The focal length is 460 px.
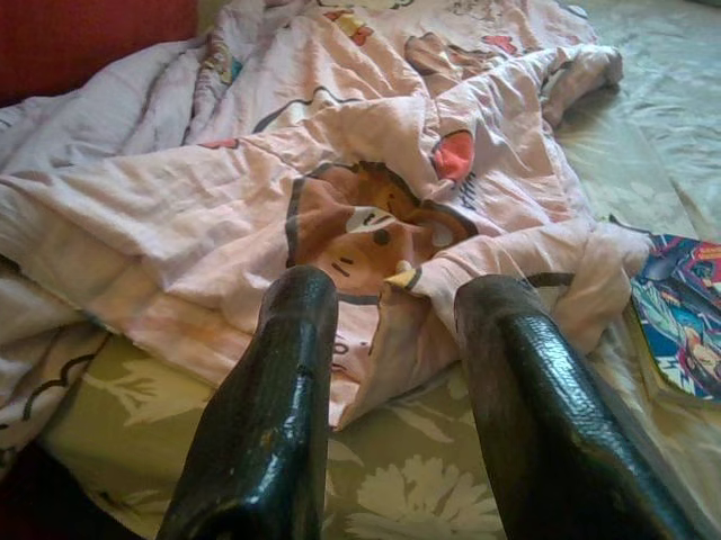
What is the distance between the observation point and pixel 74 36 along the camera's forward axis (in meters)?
0.473

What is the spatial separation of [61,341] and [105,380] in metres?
0.042

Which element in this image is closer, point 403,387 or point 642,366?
point 403,387

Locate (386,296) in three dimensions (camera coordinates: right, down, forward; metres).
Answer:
(0.014, 0.014, 0.291)

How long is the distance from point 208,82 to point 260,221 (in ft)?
0.908

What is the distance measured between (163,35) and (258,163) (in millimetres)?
337

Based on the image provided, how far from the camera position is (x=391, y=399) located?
1.128ft

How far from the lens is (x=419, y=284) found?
28.9cm

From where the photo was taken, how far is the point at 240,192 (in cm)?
41.2

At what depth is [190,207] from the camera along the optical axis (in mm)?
376

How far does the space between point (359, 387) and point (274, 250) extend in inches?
5.66

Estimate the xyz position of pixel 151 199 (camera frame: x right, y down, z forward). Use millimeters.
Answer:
(-167, -58, 355)

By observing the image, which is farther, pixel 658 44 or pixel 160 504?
pixel 658 44

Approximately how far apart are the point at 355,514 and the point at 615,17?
47.99 inches

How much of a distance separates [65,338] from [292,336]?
33.3 cm

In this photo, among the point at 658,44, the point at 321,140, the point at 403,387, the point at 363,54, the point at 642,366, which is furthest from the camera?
the point at 658,44

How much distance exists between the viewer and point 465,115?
1.547ft

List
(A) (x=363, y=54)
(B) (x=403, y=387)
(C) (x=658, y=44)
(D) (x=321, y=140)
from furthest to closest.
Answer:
(C) (x=658, y=44), (A) (x=363, y=54), (D) (x=321, y=140), (B) (x=403, y=387)

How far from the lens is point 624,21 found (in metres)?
1.043

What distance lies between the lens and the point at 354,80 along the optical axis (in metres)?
0.660

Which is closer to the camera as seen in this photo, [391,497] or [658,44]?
[391,497]

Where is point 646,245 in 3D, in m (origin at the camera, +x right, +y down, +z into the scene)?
(0.221, -0.023, 0.357)

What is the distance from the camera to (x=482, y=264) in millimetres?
321
